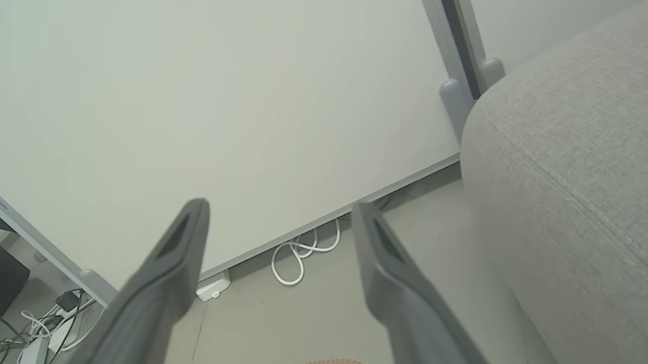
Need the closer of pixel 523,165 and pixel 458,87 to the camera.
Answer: pixel 523,165
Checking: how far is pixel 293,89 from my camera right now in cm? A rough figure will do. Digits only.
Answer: 70
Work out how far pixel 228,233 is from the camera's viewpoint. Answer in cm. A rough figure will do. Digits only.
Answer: 85
